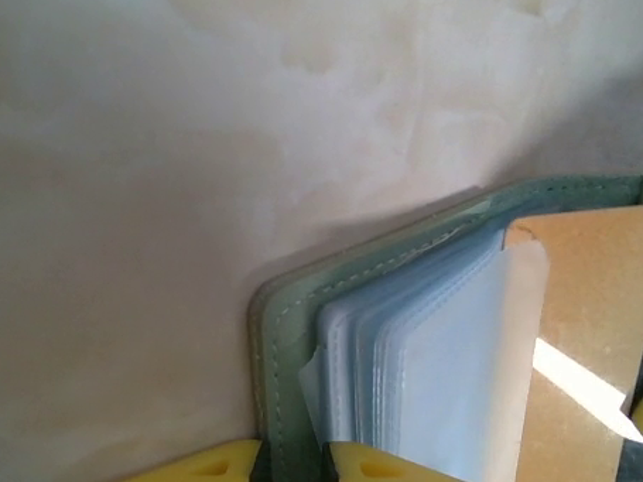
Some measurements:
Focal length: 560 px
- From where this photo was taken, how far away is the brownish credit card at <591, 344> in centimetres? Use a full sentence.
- The range from the camera to the brownish credit card at <591, 344> is 12.6 cm.
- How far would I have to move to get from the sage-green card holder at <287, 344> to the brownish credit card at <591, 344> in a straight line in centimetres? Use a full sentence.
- distance from the sage-green card holder at <287, 344> to the brownish credit card at <591, 344> is roughly 7.8 cm
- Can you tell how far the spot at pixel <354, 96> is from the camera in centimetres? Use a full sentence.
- In camera coordinates, the spot at pixel <354, 96> has a depth of 8.4 cm.
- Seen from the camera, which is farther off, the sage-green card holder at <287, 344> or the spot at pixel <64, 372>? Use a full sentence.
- Between the sage-green card holder at <287, 344> and the spot at pixel <64, 372>, the greater distance from the camera belongs to the sage-green card holder at <287, 344>.
